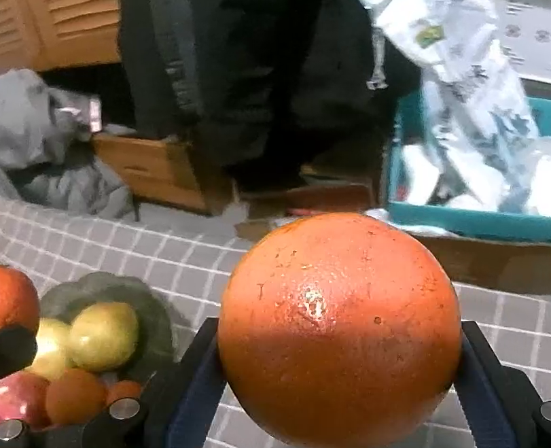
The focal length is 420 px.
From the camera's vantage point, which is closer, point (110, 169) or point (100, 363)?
point (100, 363)

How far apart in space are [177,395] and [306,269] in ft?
0.133

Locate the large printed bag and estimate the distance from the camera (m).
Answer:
(450, 55), 0.454 m

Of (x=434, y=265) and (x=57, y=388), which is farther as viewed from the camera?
(x=57, y=388)

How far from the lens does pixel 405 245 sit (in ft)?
0.329

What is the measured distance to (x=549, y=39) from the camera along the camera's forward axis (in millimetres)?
528

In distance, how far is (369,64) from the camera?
1.794ft

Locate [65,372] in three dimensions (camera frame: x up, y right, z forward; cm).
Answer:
(-13.2, -19.5, 33.1)

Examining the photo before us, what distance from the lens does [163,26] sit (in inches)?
22.76

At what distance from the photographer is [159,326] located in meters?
0.385

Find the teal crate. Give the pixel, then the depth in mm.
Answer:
(514,218), 439 mm

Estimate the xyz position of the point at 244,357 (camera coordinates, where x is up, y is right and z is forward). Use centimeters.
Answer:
(-3.1, -0.8, 9.5)

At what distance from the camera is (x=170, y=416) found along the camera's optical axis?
0.253ft

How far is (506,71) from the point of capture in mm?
526

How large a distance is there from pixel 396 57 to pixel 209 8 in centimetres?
26.5

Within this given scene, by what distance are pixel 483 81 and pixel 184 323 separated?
19.81 inches

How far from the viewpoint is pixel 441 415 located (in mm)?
299

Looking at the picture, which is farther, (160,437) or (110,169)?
(110,169)

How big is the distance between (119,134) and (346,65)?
2.192 feet
